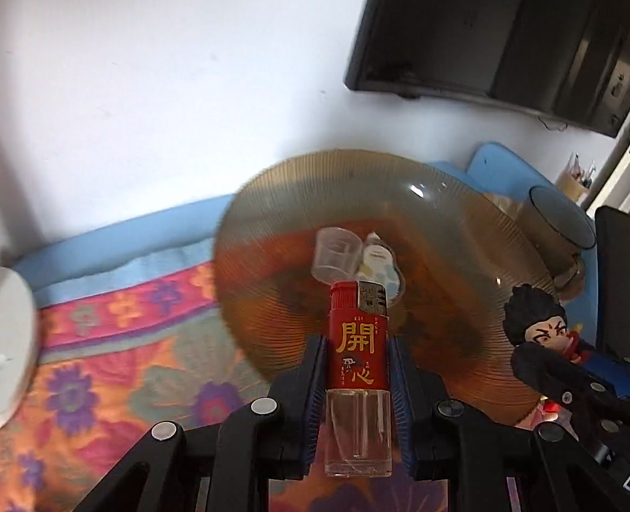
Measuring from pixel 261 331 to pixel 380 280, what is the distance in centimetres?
11.0

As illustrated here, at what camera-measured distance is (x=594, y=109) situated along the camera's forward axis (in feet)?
1.362

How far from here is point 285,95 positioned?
0.983 ft

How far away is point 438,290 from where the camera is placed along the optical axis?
0.970 feet

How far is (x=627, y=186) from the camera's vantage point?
3.560 ft

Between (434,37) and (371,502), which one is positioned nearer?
(371,502)

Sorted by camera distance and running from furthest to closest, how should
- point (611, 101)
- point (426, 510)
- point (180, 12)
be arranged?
1. point (611, 101)
2. point (180, 12)
3. point (426, 510)

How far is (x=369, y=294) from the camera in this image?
126 mm

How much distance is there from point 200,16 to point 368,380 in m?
0.277

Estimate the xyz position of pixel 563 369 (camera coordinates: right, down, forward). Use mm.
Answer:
(98, 46, 99)

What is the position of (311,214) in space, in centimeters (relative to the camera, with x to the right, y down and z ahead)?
(-0.3, -3.8, 30.2)

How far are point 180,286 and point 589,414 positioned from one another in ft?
0.878

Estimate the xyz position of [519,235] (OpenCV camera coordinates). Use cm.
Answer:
(18.7, -2.0, 26.3)

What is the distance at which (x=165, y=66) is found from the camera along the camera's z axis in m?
0.222

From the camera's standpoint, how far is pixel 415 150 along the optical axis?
444mm

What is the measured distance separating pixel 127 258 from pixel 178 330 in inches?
3.62

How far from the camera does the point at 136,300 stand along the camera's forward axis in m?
0.234

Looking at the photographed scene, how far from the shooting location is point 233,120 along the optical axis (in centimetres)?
29.3

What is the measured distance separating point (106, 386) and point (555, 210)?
46.2 centimetres

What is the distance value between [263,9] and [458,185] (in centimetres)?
24.7

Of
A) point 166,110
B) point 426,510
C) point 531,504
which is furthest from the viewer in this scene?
point 166,110

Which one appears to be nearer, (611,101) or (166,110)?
(166,110)

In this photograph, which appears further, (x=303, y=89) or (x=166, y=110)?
(x=303, y=89)
